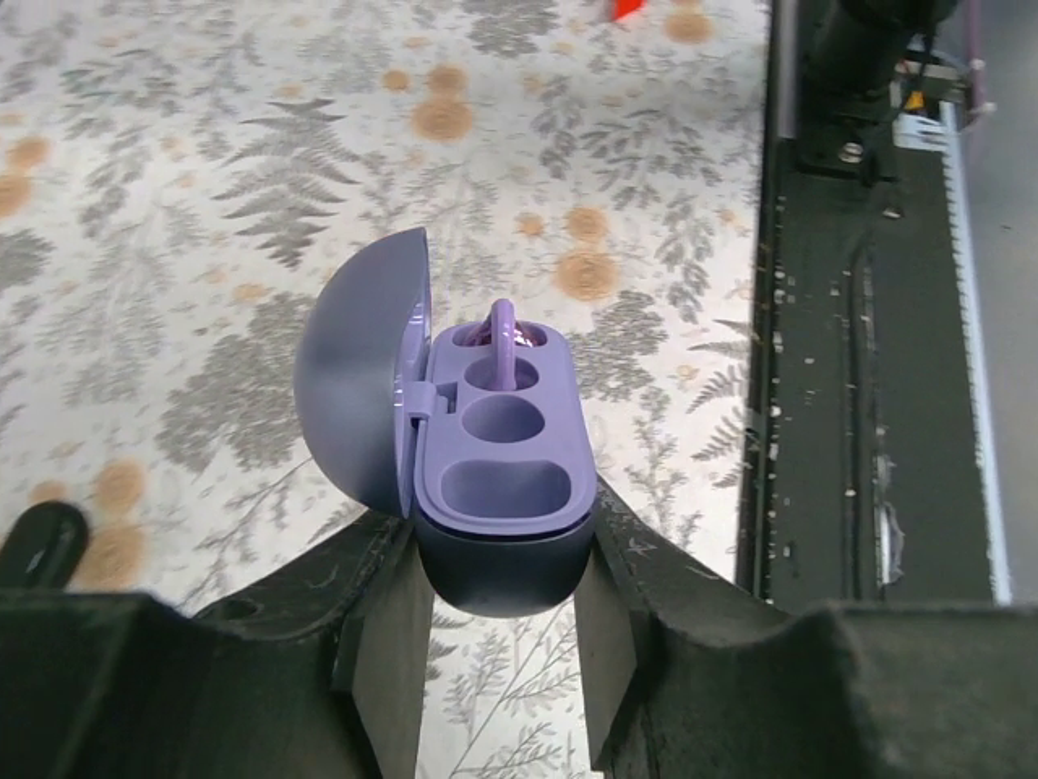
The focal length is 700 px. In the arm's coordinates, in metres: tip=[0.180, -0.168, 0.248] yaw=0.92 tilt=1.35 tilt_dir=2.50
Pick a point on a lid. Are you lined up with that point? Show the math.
Lid: pixel (365, 340)
Going straight down, the gripper lands at: (504, 484)
Gap right in the image ≈ -0.018 m
Gap up in the image ≈ 0.002 m
Image right, in the arm's axes = (cos(yaw), sin(yaw)) = (cos(0.92), sin(0.92)) = (0.606, 0.796)
Image up, in the arm's axes = (-sin(yaw), cos(yaw)) = (-0.796, 0.606)
Move = gap right * image right + gap up * image up = -0.018 * (0.606, 0.796) + 0.002 * (-0.796, 0.606) = (-0.012, -0.013) m
Goal = tip + move = (0.180, -0.168) + (-0.012, -0.013) = (0.168, -0.181) m
Distance to move = sqrt((-0.012)^2 + (-0.013)^2) = 0.018 m
Lined up (within 0.02 m)? 0.018 < 0.02, so yes
